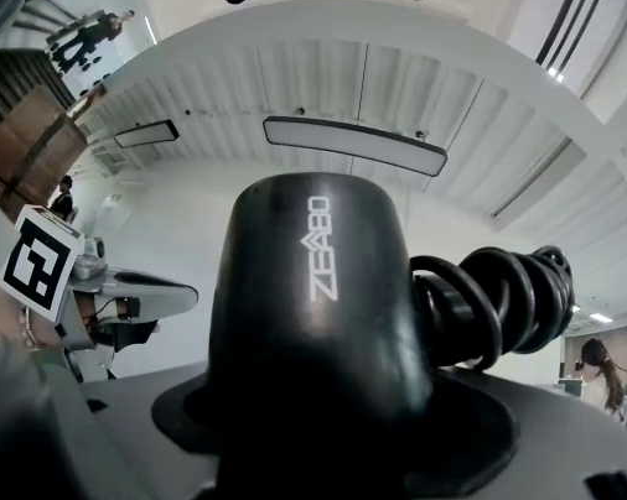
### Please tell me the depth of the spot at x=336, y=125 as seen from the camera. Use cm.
about 103.3 centimetres

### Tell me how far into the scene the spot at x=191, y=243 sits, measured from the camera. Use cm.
about 151.9 centimetres

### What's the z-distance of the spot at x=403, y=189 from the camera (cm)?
about 164.5 centimetres

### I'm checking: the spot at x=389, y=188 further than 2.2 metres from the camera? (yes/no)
no

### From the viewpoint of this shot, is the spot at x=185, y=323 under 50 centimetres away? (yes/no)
no

